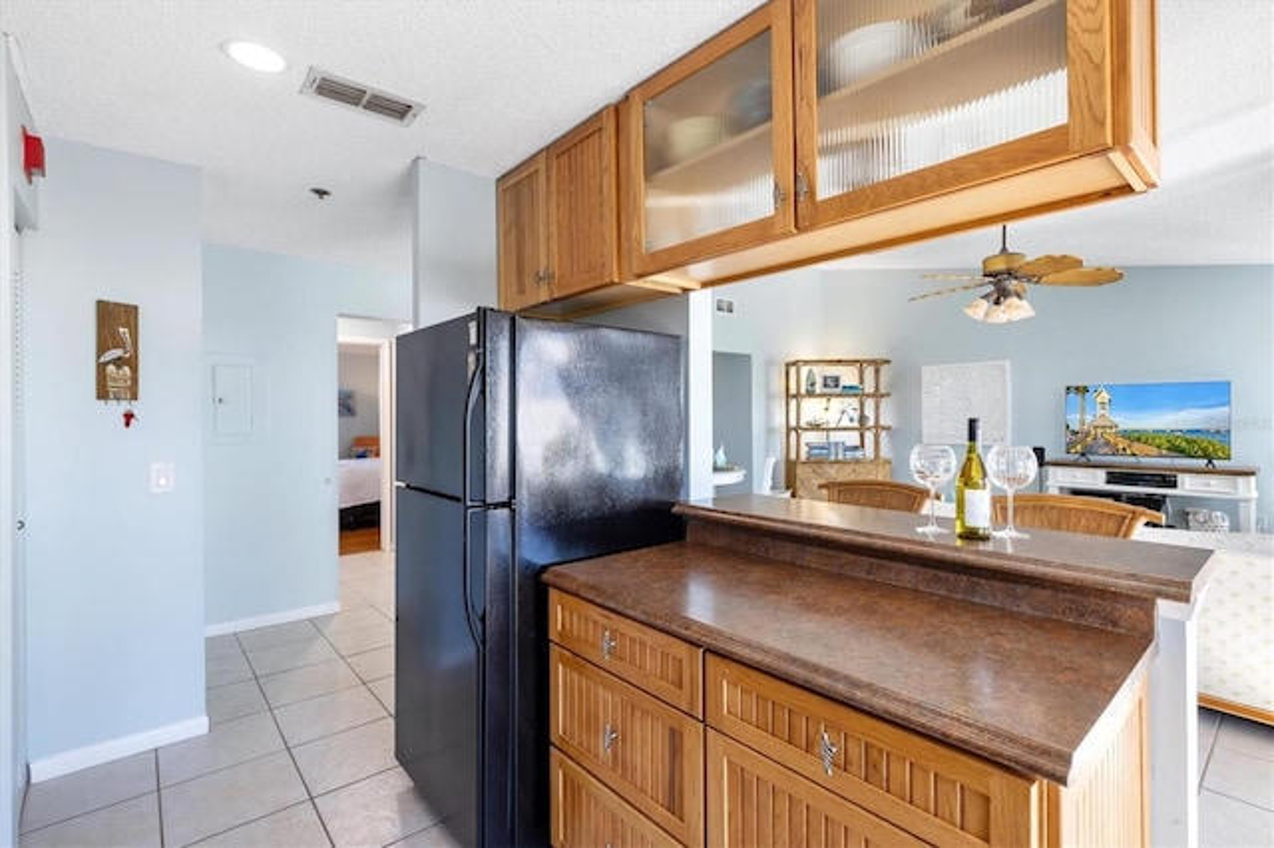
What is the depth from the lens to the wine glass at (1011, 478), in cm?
161.5
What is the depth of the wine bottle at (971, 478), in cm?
160.9
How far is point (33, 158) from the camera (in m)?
2.035
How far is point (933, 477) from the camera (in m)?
1.755
